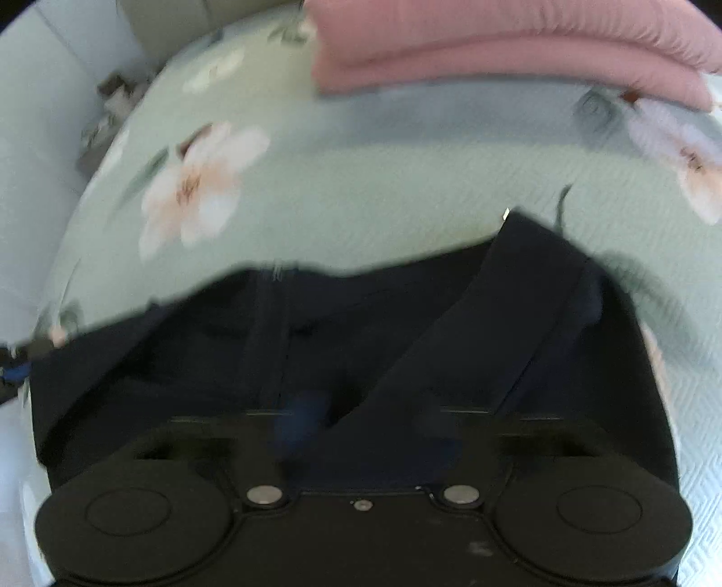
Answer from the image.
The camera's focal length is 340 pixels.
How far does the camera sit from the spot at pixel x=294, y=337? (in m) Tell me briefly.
Relative to the camera, the spot at pixel x=294, y=337 sits at a depth of 0.205 m.
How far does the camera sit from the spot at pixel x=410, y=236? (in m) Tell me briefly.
Relative to the camera, the spot at pixel x=410, y=236 sits at a depth of 0.249 m.
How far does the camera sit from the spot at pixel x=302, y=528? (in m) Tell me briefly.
Relative to the camera, the spot at pixel x=302, y=528 sits at a depth of 0.048 m.
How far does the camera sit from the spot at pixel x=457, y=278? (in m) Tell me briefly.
Relative to the camera, the spot at pixel x=457, y=278 sits at a depth of 0.219 m.
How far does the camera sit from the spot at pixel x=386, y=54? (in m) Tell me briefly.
Relative to the camera, the spot at pixel x=386, y=54 sits at a depth of 0.299 m.
